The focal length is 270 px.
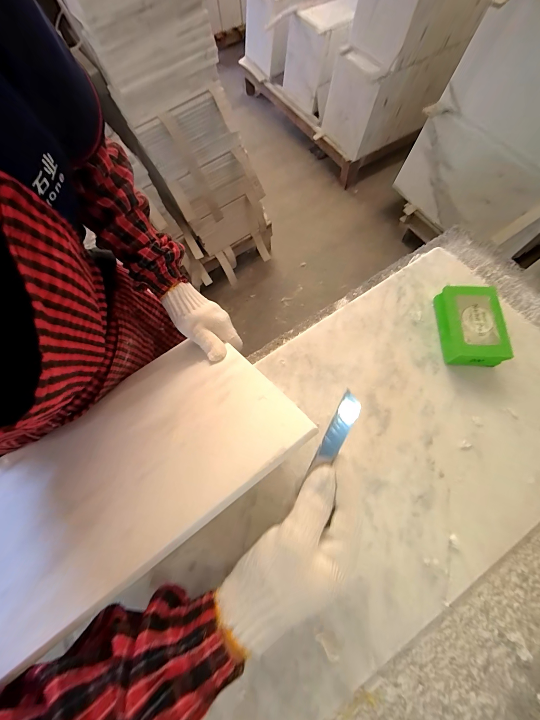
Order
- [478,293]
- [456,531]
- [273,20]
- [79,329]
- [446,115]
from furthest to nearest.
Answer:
[273,20]
[446,115]
[478,293]
[456,531]
[79,329]

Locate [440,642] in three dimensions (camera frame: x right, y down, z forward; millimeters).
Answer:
(157, 259, 250)

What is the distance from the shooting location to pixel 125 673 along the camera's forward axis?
169mm

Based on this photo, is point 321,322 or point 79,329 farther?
point 321,322

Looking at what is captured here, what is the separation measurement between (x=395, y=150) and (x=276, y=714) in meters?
1.867

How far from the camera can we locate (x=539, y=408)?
0.999 feet

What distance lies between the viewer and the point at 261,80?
164.1 cm

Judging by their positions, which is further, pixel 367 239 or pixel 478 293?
pixel 367 239

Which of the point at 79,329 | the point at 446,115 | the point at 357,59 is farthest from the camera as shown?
the point at 357,59

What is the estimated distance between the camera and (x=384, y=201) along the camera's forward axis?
56.76 inches

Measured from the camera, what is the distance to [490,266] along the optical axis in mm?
376

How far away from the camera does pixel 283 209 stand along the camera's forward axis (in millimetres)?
1442

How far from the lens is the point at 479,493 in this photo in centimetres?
28.0

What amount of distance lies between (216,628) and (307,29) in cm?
211.8

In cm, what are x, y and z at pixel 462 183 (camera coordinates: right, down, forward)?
(72.1, -66.0, 101.8)

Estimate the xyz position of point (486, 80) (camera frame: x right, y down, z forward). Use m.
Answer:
(0.683, -0.883, 0.858)

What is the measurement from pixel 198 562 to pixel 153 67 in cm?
115.8

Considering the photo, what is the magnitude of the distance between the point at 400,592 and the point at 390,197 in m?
1.660

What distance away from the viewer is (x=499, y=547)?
0.262m

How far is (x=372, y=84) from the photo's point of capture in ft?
3.691

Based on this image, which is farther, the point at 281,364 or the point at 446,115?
the point at 446,115

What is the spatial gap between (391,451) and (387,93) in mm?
1487

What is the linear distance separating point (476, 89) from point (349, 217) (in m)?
0.633
